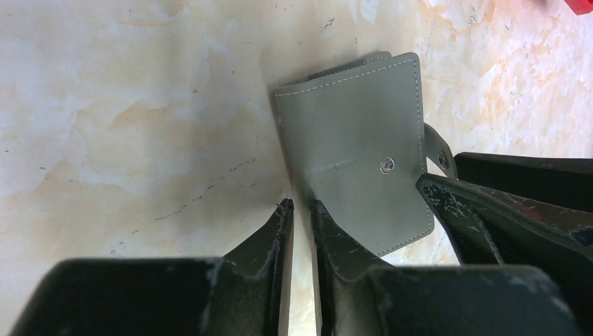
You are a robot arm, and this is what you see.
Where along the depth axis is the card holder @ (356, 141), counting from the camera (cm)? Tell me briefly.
Approximately 14.7 centimetres.

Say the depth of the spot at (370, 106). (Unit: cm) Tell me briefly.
14.4 centimetres from the camera.

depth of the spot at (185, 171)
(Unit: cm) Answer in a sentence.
It's roughly 12.4 centimetres from the lens.

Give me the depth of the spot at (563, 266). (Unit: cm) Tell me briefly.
Approximately 9.7 centimetres.

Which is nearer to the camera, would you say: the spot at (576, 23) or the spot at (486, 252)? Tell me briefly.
The spot at (486, 252), by the look of it.

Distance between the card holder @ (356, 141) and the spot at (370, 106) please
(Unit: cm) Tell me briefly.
1.7 centimetres or so.

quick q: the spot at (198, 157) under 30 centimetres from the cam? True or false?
true

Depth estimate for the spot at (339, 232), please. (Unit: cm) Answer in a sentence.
It's 10.4 centimetres away.

